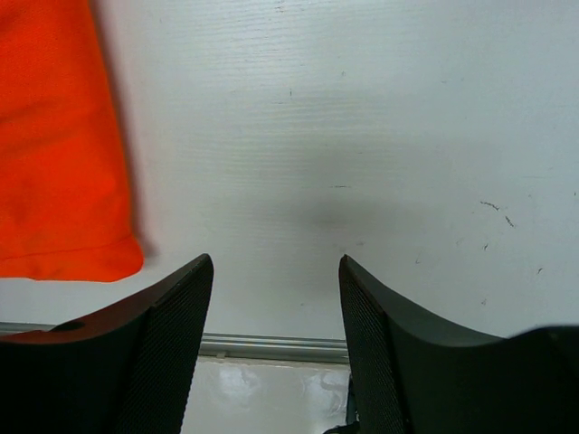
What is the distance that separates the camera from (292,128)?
256 millimetres

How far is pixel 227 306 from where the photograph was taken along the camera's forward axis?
336 mm

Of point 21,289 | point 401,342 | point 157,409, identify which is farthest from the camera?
point 21,289

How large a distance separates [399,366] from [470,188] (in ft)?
0.764

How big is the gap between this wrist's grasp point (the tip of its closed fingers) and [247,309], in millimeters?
201

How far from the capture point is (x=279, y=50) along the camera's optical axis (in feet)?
0.767

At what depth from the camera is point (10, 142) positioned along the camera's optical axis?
10.23 inches

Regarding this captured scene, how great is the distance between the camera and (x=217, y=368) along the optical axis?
368mm

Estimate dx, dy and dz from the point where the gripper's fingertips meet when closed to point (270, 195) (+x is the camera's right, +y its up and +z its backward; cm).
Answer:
(-0.9, 3.8, -13.2)

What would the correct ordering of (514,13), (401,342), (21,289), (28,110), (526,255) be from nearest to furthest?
(401,342) → (514,13) → (28,110) → (526,255) → (21,289)

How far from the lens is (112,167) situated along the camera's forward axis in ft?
0.870

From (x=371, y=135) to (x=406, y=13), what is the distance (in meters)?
0.077

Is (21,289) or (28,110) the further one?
(21,289)

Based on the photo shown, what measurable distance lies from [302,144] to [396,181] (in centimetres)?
7.6

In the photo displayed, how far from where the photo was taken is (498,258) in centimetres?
28.5

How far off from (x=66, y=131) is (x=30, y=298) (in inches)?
8.07

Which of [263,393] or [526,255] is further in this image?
[263,393]

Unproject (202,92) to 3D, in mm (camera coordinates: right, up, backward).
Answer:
(-62, 92, -251)

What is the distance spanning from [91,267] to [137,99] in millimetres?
144

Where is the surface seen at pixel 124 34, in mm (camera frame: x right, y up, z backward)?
(-113, 128, -239)

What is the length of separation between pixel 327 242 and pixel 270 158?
84 millimetres

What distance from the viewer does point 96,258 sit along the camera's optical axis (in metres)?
0.292

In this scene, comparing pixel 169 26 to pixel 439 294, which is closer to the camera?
pixel 169 26

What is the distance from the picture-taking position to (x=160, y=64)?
0.245 m

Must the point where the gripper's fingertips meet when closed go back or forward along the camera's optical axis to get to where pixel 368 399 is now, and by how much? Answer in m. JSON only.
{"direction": "back", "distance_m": 0.056}

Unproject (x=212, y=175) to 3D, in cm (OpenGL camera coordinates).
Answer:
(-6.1, 3.7, -27.8)

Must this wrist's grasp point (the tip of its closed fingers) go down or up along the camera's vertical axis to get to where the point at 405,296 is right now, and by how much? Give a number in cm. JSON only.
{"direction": "down", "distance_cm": 4.8}
